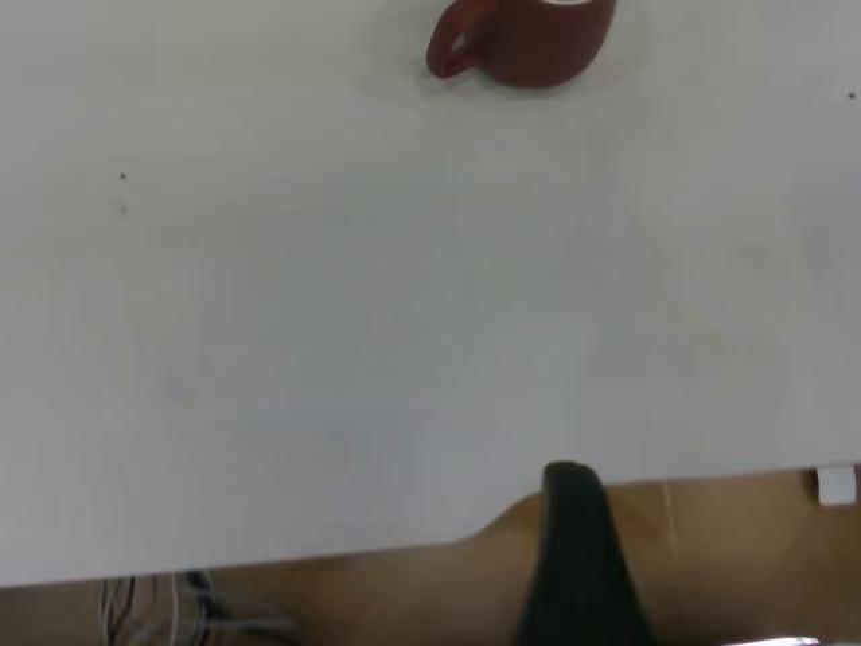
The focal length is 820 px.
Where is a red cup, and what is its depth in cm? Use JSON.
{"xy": [530, 42], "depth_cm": 49.7}
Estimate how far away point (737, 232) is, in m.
0.534
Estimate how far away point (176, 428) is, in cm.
47.3
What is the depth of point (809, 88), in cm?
56.7
